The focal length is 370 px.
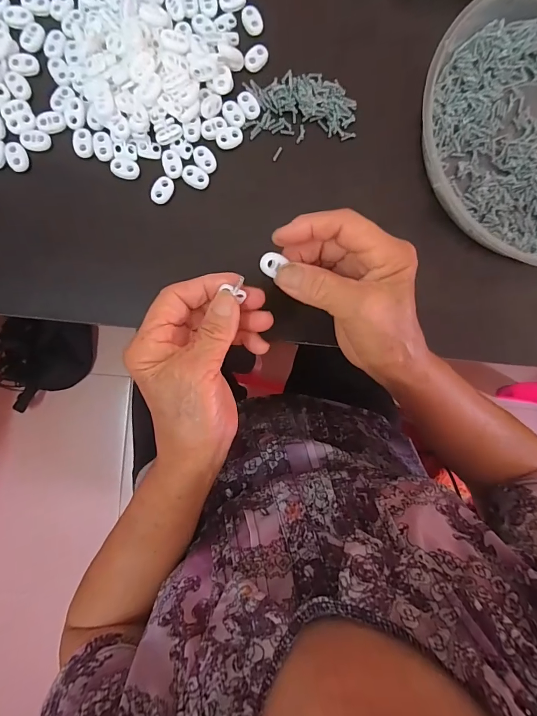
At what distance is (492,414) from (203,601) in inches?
10.15

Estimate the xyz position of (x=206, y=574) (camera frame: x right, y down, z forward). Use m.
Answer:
(-0.043, 0.153, 0.261)

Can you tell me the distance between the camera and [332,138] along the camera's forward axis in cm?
32.0

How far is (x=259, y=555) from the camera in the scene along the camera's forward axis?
26.1 cm

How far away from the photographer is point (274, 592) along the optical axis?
0.780ft

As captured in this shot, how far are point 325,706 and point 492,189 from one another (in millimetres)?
385

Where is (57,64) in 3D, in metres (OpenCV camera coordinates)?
(-0.169, -0.235, 0.296)

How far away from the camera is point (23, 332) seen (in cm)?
91.8

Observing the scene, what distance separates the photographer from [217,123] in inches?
12.07

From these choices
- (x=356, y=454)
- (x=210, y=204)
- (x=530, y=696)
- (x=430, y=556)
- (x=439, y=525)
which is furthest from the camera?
(x=356, y=454)

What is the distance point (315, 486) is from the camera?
298mm

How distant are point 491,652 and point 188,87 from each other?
0.402 m

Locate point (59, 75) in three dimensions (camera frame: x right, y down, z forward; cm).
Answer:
(-16.7, -22.7, 29.6)

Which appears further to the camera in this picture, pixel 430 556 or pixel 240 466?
pixel 240 466

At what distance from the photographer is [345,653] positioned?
7.46 inches

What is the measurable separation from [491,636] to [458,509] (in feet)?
0.348

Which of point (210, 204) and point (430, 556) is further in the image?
point (210, 204)

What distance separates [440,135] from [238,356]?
0.621 m

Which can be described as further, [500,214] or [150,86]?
[500,214]

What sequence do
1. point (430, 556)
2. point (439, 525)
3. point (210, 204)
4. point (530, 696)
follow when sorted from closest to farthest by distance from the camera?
point (530, 696), point (430, 556), point (439, 525), point (210, 204)

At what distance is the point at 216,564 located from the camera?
259 mm

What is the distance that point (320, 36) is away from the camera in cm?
32.7

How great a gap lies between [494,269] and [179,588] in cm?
36.3
